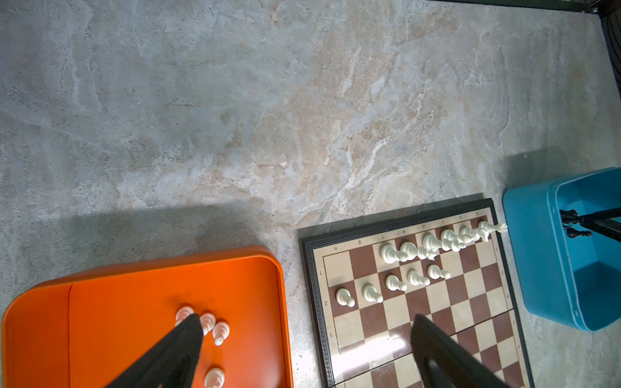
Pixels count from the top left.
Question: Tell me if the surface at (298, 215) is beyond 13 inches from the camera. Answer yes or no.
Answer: no

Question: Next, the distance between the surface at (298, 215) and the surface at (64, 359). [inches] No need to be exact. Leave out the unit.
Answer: 9

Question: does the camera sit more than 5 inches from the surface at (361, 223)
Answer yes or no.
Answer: yes

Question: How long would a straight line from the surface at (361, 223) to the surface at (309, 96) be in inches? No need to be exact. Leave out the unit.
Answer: 6

